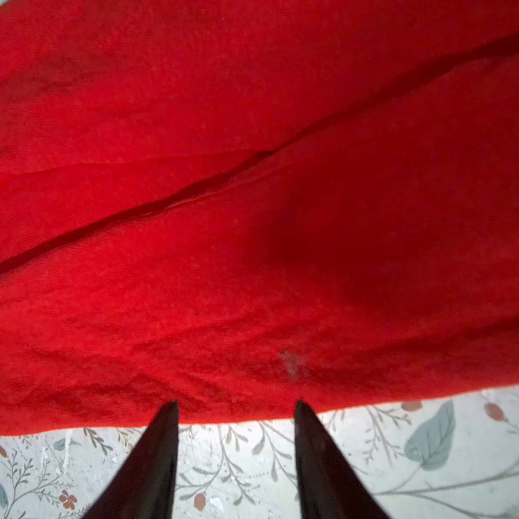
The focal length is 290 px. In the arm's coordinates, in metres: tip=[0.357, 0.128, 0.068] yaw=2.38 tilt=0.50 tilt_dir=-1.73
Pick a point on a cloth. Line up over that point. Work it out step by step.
Cloth: pixel (235, 208)
Going straight down, the gripper lands at: (263, 357)
Offset right in the picture ≈ -0.013 m
Offset up in the picture ≈ 0.068 m
Picture right, in the arm's axes = (cos(yaw), sin(yaw)) = (cos(2.38), sin(2.38)) = (-0.724, 0.690)
Picture up, in the arm's axes = (-sin(yaw), cos(yaw)) = (-0.690, -0.724)
Move = offset right × picture right + offset up × picture up = -0.013 × (-0.724, 0.690) + 0.068 × (-0.690, -0.724) = (-0.038, -0.058) m
New position = tip + move = (0.357, 0.128) + (-0.038, -0.058) = (0.319, 0.070) m
Distance to move = √((-0.038)² + (-0.058)²) = 0.069 m
Lined up already (within 0.02 m)? 0.069 ≥ 0.02, so no
